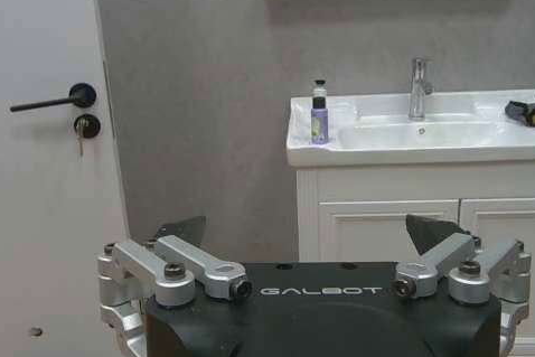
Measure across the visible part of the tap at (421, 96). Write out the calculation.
True size ~ 19.1 cm
Opposite edges: (420, 119), (424, 58)
Size in the image = sqrt((424 - 420)**2 + (119 - 58)**2) = 61 px
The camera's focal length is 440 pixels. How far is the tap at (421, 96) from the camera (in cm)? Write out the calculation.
Distance = focal length * true size / size in the image = 440 * 19.1 / 61 = 137.8 cm
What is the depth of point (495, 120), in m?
1.327
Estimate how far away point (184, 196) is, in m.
1.551
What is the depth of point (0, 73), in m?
0.864
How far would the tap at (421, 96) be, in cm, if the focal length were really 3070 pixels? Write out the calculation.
Distance = focal length * true size / size in the image = 3070 * 19.1 / 61 = 961.3 cm
